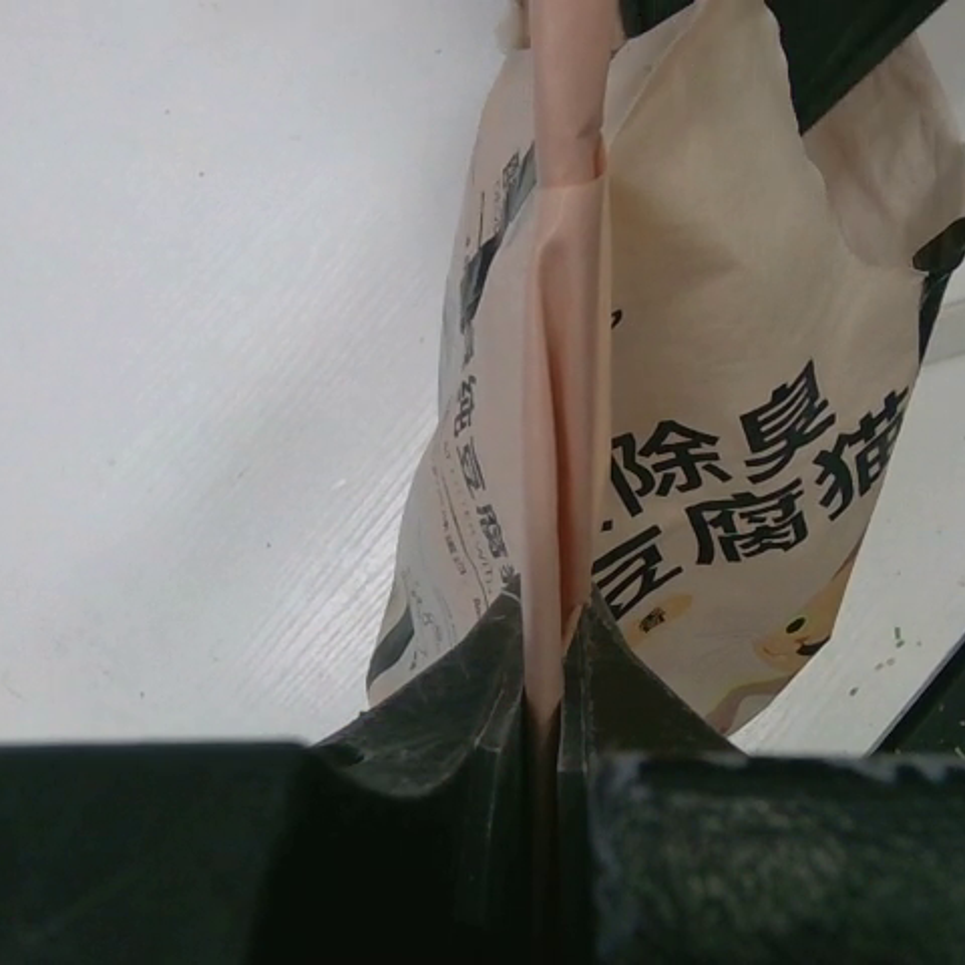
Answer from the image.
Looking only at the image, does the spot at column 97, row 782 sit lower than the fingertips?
Yes.

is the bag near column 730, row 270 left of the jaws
No.

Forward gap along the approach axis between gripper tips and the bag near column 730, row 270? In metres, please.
0.035 metres.

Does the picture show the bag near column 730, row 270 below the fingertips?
No.

